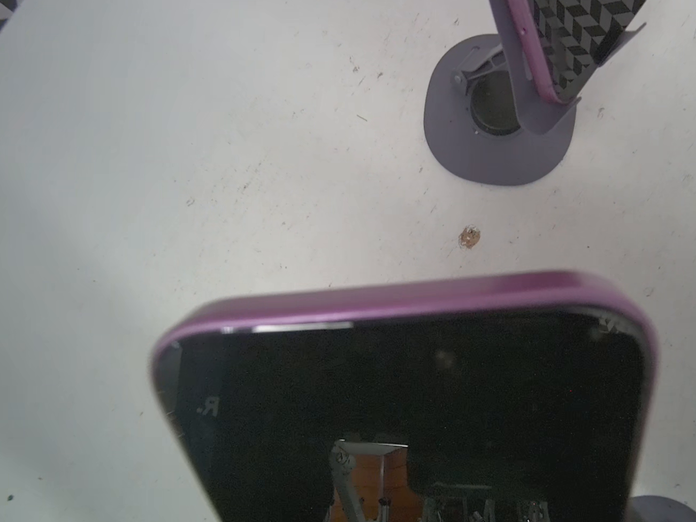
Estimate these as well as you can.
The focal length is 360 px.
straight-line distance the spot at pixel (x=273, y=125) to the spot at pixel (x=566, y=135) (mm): 172
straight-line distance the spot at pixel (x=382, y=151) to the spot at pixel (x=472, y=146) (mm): 52
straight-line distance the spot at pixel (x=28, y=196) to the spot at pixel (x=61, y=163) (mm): 29
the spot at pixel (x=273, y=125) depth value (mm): 238
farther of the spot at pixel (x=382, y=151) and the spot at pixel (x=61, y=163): spot at pixel (x=61, y=163)
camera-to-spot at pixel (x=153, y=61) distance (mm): 273
